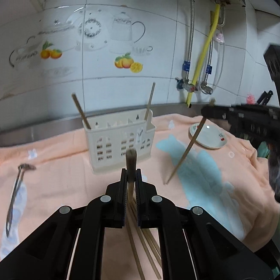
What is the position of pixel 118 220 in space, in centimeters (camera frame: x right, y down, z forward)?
(-1.1, 4.4, 6.2)

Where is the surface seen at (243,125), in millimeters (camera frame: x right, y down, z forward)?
(108, -14, 106)

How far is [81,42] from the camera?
0.882ft

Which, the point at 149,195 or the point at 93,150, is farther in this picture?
the point at 93,150

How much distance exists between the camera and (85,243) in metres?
0.040

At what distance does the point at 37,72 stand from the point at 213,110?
424mm

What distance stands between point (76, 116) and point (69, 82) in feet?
0.363

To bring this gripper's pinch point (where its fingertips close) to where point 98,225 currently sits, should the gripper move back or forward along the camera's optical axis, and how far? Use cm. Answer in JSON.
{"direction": "back", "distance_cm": 7.8}

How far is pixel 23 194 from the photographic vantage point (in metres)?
0.226

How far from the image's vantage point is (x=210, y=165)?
41.6 cm

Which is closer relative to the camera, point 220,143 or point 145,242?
point 145,242

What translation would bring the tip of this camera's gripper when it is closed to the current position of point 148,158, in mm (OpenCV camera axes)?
(35, 25, 293)

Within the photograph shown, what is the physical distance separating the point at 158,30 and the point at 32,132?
54.0cm

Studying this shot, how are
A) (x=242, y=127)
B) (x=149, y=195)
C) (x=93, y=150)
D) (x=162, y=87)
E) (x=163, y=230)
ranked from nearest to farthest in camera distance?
(x=163, y=230)
(x=149, y=195)
(x=242, y=127)
(x=93, y=150)
(x=162, y=87)

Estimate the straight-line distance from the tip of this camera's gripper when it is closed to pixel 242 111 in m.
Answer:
0.171

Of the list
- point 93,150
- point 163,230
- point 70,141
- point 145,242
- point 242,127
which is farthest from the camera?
point 70,141

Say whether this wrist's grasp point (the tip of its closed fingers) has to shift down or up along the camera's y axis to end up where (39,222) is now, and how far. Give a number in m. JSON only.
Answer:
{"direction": "down", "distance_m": 0.151}

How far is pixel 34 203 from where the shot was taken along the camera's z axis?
219 millimetres

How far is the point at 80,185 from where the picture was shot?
0.303 metres

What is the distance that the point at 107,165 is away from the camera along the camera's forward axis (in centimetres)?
34.7

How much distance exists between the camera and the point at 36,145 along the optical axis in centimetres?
33.3

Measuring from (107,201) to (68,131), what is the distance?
0.372 meters

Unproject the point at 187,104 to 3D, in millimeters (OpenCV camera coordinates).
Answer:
(222, -164, 575)

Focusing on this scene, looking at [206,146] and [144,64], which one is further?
[206,146]

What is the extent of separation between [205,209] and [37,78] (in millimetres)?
581

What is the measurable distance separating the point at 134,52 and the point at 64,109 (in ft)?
0.945

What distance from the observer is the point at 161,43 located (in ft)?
1.225
